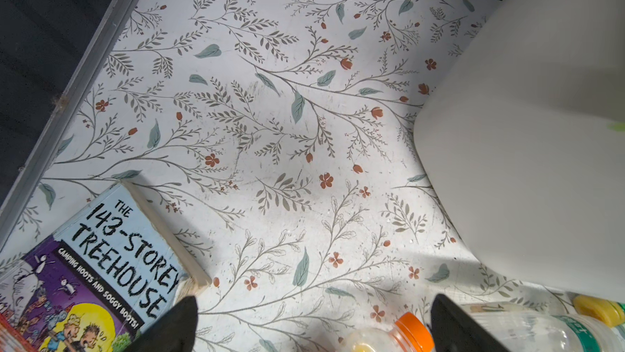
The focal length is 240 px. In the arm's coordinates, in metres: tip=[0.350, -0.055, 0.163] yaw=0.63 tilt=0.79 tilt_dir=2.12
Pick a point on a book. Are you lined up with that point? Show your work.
Book: pixel (82, 294)
Spot straight below the gripper: (298, 279)
Error right in the picture ~ -0.179 m
Error up in the picture ~ -0.007 m
Picture right, in the arm's axes = (cos(yaw), sin(yaw)) = (cos(0.63), sin(0.63)) = (0.808, 0.589)
Picture up, in the arm's axes = (-sin(yaw), cos(yaw)) = (-0.589, 0.808)
Move = error right * picture right + error up * picture up = -0.179 * (0.808, 0.589) + (-0.007) * (-0.589, 0.808) = (-0.141, -0.111) m
Goal = tip + move = (0.350, -0.055) + (-0.141, -0.111) = (0.209, -0.166) m
Distance to move = sqrt((-0.141)**2 + (-0.111)**2) = 0.179 m
Lined up (within 0.02 m)? 0.179 >= 0.02, so no
